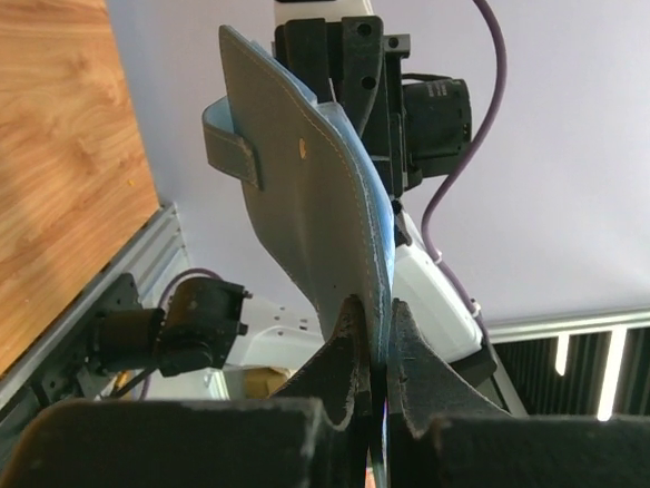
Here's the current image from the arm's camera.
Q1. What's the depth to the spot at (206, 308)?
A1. 490 mm

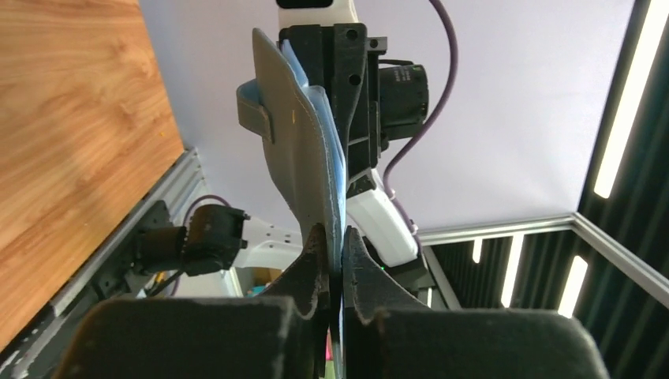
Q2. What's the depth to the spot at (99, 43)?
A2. 447 mm

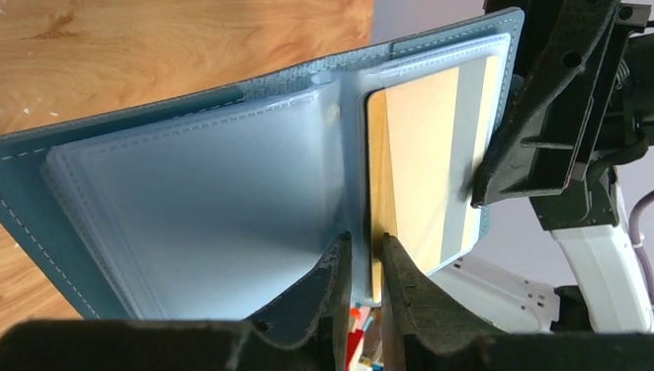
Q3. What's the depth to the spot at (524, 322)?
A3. 449 mm

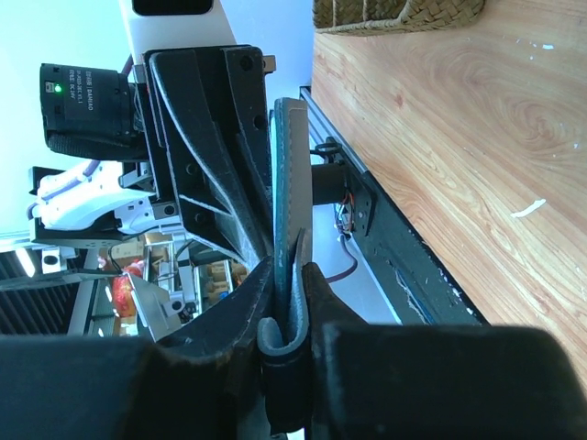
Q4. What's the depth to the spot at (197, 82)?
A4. 200 mm

